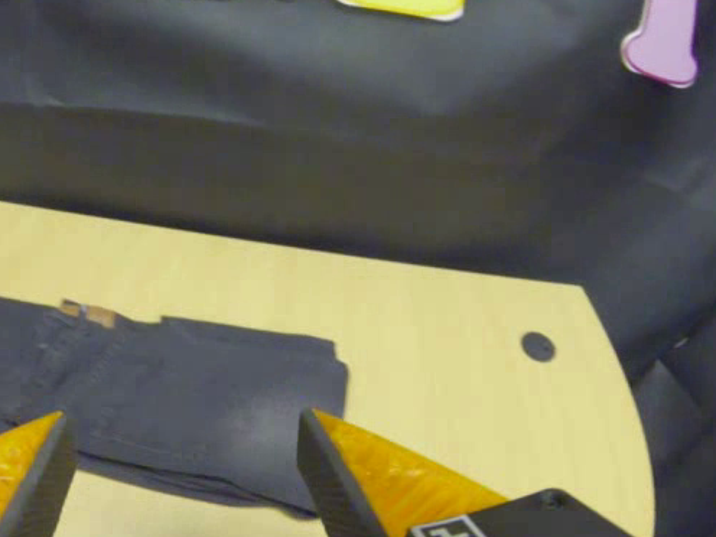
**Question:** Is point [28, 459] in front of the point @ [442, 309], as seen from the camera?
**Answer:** Yes

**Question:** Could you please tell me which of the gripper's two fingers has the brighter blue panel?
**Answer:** Neither gripper finger has a blue panel; the panels are orange-yellow.

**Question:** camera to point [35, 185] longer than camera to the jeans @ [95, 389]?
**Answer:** Yes

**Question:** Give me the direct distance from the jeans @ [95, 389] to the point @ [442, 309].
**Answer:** About 44.0 centimeters

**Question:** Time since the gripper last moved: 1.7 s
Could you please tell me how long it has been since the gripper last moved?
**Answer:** 1.7 seconds

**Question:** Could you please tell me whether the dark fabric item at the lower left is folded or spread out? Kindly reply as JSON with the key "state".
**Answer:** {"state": "folded"}

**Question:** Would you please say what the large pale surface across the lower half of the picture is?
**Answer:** A light wooden table

